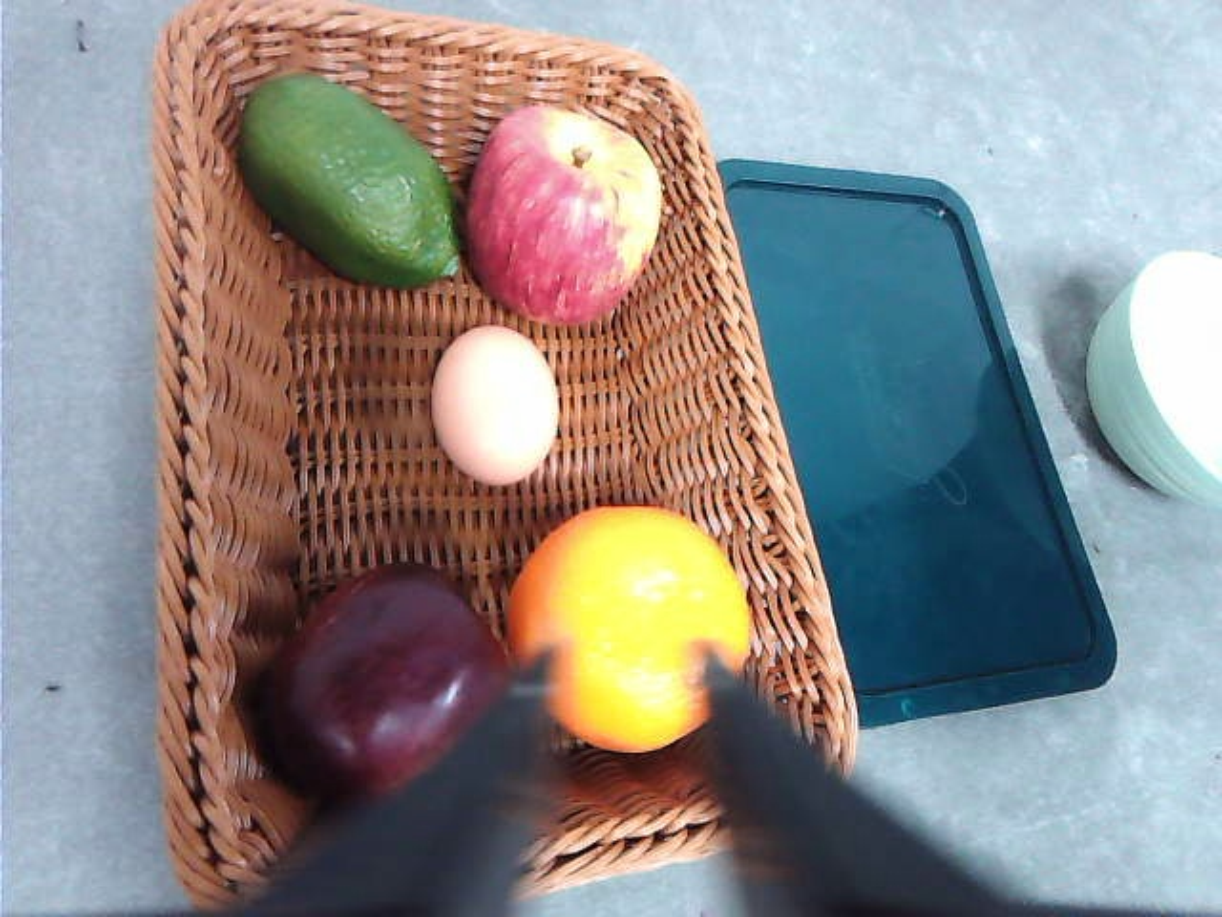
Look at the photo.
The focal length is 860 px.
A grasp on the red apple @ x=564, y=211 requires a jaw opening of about 2.7 in.
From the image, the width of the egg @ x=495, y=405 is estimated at 1.7 in.
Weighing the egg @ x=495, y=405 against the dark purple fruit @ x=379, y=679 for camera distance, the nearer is the dark purple fruit.
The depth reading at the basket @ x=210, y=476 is 9.4 in.
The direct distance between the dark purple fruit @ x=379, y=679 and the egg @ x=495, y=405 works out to 4.0 in.
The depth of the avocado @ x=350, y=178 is 11.4 in.
